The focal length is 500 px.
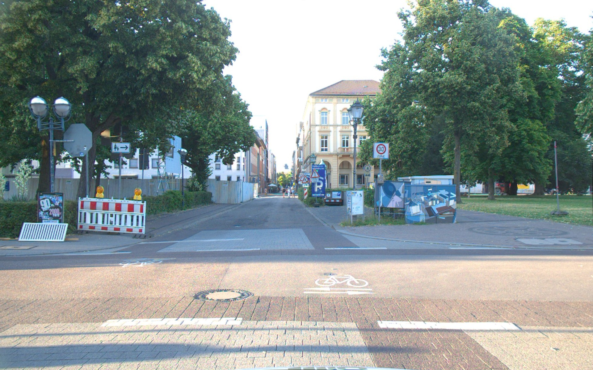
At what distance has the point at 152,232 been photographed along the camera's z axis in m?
15.7

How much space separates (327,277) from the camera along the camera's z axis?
7.52 meters

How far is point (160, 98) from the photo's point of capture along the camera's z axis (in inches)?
734

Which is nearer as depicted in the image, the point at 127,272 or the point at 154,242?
the point at 127,272

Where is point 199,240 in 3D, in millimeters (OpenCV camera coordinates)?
(-2838, 1552, 13936)

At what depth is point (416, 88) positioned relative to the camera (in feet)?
106

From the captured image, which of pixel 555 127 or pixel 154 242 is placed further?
pixel 555 127

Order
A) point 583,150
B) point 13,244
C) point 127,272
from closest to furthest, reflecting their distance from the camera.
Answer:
point 127,272 → point 13,244 → point 583,150

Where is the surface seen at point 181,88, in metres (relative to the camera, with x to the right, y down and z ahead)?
(-4.51, -3.33, 18.70)

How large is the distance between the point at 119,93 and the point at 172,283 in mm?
12003

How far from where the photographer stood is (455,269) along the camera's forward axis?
8.27 meters

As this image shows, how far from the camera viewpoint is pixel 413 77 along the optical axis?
3118 centimetres

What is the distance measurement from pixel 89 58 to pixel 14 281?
1020 centimetres

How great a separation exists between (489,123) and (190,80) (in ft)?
64.1

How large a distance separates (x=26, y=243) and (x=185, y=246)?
4.31m

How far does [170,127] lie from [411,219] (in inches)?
543

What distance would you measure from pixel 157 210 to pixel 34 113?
41.5 ft

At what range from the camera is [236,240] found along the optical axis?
1351cm

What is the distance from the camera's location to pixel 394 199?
1958 centimetres

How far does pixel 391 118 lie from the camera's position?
5229 cm

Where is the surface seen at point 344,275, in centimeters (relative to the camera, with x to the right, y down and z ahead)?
(67, 137, 766)

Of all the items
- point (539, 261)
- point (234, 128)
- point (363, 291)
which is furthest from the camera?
point (234, 128)
